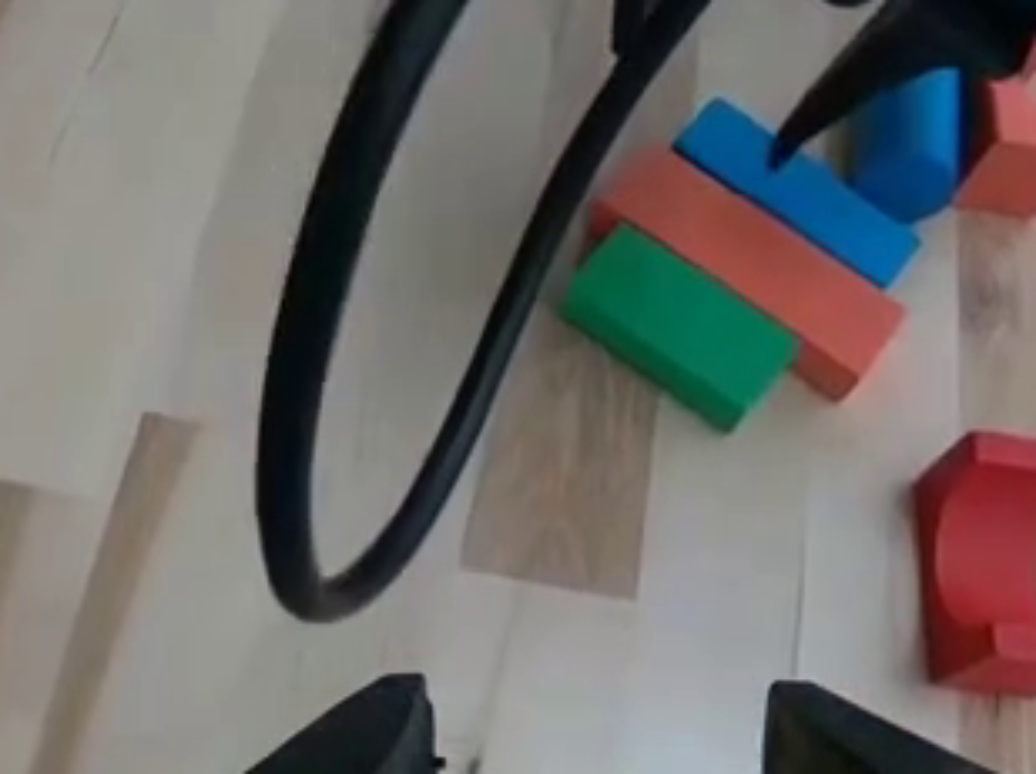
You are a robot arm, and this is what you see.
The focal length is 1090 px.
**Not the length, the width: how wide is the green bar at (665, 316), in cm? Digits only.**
3

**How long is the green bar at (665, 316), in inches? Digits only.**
2

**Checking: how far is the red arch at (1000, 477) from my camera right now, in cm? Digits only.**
27

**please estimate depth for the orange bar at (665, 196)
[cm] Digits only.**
31

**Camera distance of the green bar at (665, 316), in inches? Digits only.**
12

